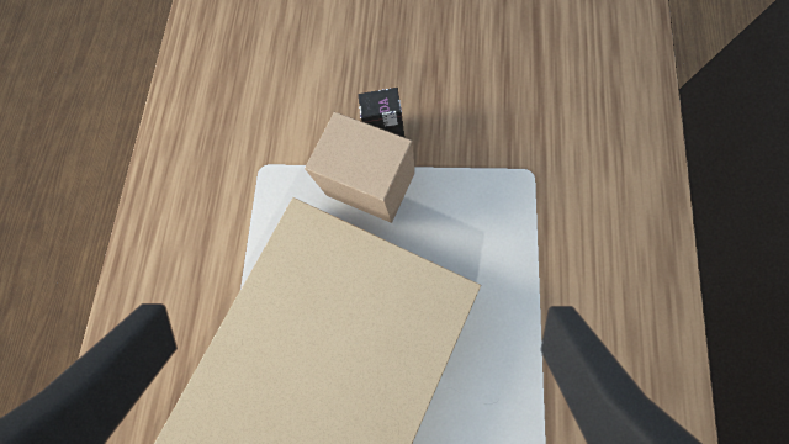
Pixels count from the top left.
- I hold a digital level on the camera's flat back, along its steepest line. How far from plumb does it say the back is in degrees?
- Approximately 75°
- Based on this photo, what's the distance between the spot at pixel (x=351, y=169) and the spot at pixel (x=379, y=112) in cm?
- Approximately 5.8 centimetres
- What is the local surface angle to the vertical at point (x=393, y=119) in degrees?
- Approximately 1°
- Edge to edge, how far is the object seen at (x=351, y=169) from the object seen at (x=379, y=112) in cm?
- Approximately 0.9 centimetres
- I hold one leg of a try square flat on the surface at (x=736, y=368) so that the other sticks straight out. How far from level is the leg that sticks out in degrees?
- Approximately 0°
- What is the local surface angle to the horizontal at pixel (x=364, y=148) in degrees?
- Approximately 0°
